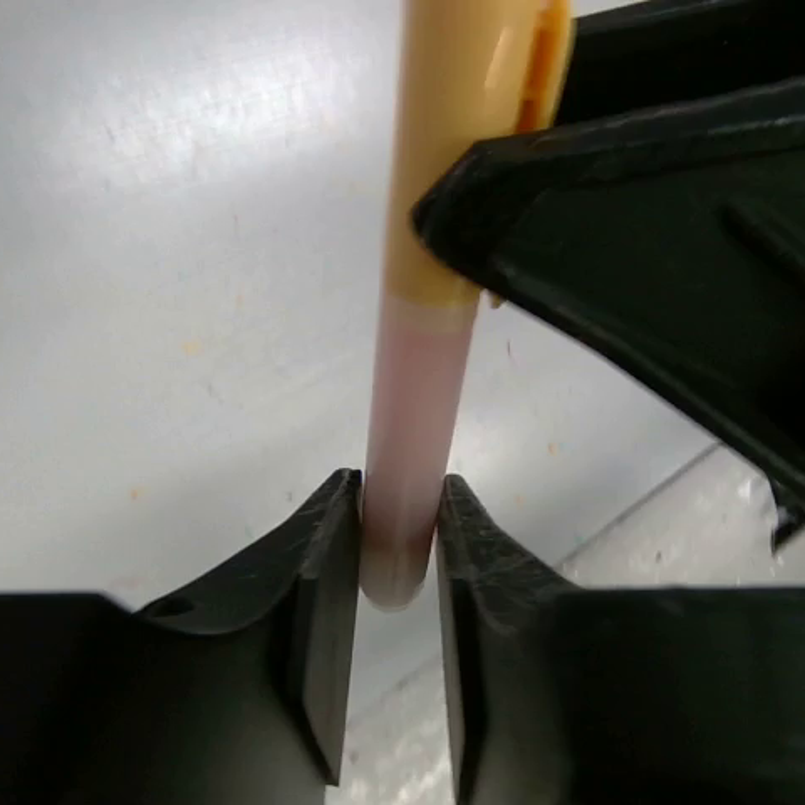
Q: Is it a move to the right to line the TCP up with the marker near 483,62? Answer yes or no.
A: Yes
